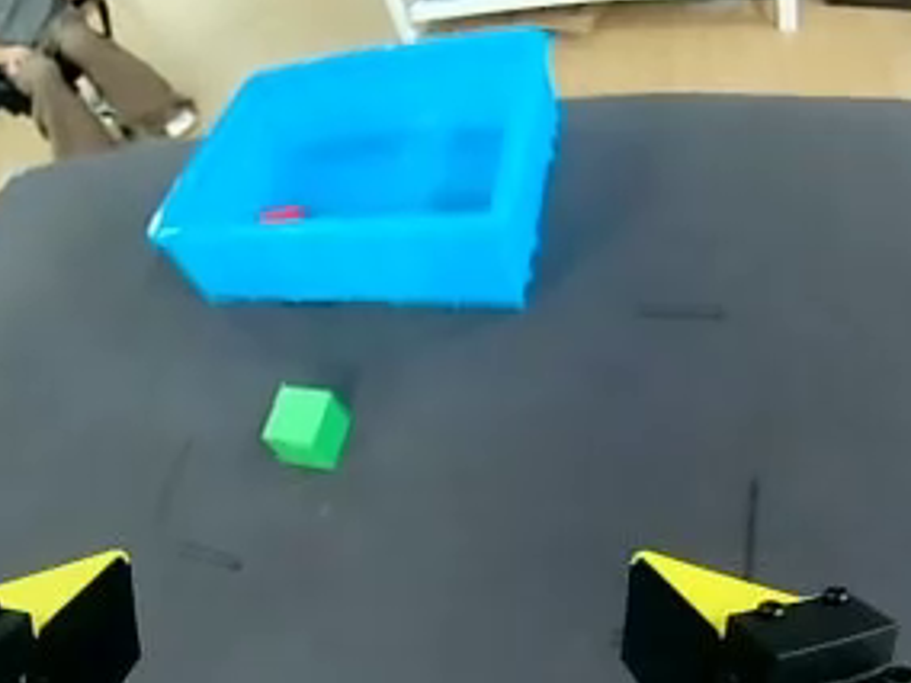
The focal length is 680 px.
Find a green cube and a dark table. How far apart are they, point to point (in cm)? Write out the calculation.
Green cube: pixel (306, 424), depth: about 32.9 cm
Dark table: pixel (858, 389), depth: about 26.5 cm
Gap across the image: about 26.0 cm
Depth gap = 32.9 - 26.5 = 6.4 cm
Total distance = sqrt(gap across the image^2 + depth gap^2) = sqrt(26.0^2 + 6.4^2) = 26.8 cm
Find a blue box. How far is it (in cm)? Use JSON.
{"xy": [348, 264], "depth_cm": 36.7}
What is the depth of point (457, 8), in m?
1.79
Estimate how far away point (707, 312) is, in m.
0.32
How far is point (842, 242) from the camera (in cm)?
31.1
